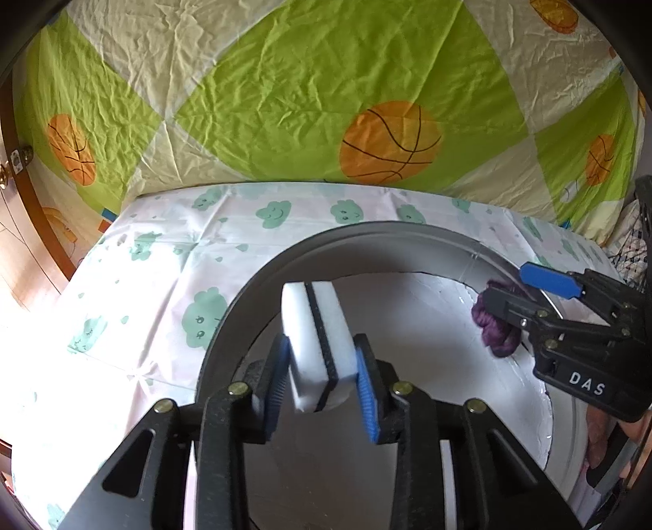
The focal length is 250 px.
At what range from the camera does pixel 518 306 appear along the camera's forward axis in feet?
0.360

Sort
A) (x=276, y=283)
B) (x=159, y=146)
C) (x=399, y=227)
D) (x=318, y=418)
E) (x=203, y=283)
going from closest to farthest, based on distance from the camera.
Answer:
(x=318, y=418)
(x=276, y=283)
(x=399, y=227)
(x=203, y=283)
(x=159, y=146)

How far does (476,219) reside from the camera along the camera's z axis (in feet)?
1.105

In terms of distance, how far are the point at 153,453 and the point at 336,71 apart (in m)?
0.346

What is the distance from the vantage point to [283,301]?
12.5 cm

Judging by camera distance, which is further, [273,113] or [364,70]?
[273,113]

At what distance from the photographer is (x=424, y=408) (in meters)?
0.065

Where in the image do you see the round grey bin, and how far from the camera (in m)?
(245, 294), 0.138 m

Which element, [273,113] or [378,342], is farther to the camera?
[273,113]

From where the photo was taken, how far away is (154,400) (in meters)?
0.145

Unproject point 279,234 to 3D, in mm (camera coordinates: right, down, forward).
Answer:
(-46, -52, 287)

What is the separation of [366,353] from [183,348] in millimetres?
158

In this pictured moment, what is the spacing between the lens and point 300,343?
10.5 cm

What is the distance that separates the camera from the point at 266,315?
0.181 meters

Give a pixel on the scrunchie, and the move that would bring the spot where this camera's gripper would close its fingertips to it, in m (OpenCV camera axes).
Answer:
(495, 326), offset (0.122, -0.002, 0.007)

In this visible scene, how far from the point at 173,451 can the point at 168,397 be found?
5.07 inches

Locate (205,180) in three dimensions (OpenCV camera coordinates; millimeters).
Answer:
(-179, -156, 345)

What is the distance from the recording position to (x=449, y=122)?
259 millimetres

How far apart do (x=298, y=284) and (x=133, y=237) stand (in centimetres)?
30.1
